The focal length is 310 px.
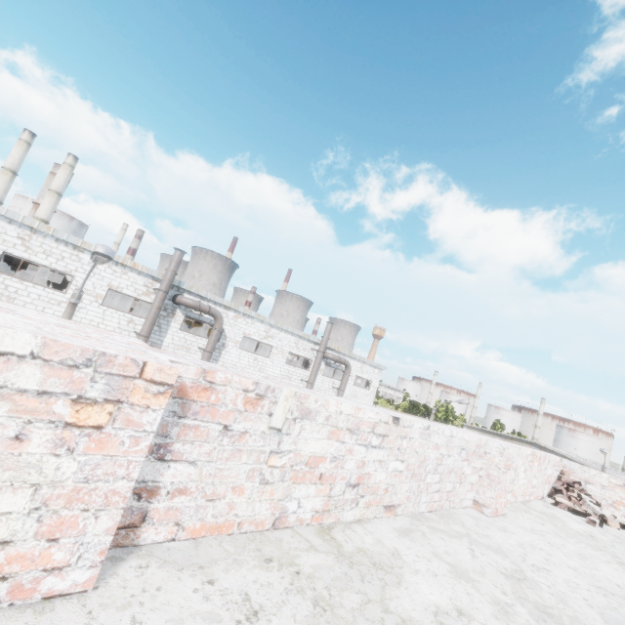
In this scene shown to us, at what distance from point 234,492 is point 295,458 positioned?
39cm

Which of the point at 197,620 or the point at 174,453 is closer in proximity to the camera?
the point at 197,620

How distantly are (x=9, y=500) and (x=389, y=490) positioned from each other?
2394mm

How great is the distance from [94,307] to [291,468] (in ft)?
64.0

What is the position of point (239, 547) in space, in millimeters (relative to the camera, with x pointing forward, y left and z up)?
(1577, 367, -1185)

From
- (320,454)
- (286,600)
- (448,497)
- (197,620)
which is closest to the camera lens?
(197,620)

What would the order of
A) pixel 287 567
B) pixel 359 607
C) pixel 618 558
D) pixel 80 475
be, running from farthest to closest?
pixel 618 558 > pixel 287 567 > pixel 359 607 > pixel 80 475

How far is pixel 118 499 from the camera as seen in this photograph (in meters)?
1.11

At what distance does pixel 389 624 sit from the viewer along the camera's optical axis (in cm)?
140

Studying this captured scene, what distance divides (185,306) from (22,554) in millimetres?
19824

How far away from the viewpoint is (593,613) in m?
2.14

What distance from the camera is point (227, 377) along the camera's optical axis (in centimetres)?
155

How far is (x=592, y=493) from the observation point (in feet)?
20.1

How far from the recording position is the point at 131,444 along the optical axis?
1.12 meters

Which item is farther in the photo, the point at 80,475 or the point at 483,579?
the point at 483,579

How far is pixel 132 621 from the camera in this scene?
3.38 ft

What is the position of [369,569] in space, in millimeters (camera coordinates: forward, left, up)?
(1764, -322, -1452)

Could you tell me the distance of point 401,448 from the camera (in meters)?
2.61

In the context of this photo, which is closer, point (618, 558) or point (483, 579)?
point (483, 579)

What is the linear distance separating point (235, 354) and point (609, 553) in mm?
21299

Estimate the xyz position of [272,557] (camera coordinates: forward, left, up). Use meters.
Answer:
(1.59, 0.20, -1.24)

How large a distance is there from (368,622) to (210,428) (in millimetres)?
1102

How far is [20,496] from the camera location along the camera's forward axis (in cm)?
94
